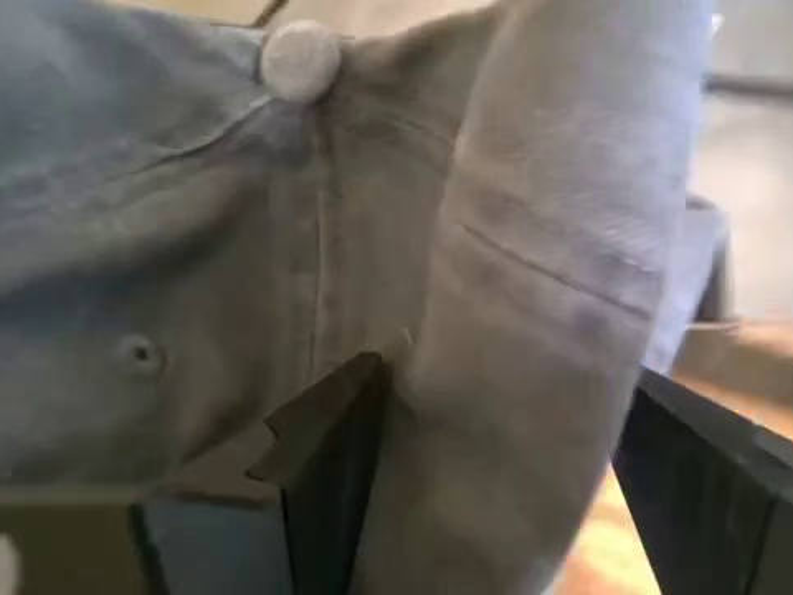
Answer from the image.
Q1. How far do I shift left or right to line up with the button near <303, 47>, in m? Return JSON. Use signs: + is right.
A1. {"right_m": -0.048}

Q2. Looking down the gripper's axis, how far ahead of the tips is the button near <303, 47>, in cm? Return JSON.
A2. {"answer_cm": 5.7}

